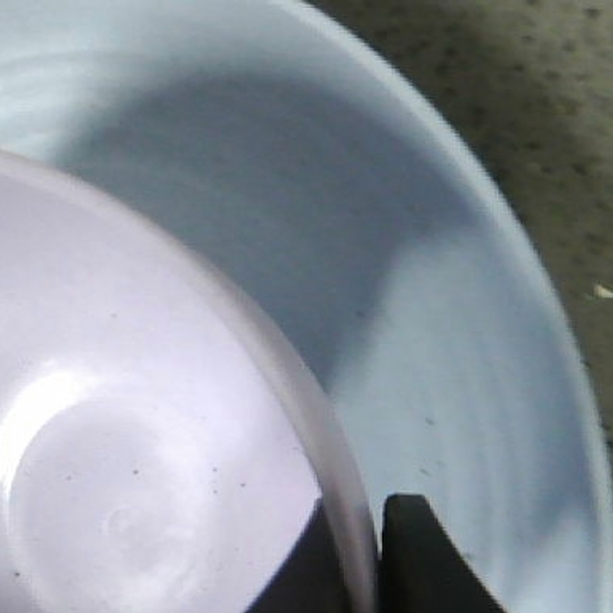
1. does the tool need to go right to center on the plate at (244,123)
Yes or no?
no
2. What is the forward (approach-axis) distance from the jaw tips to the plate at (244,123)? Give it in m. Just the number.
0.059
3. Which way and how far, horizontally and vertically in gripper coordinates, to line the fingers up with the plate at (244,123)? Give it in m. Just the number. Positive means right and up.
[-0.025, 0.058]
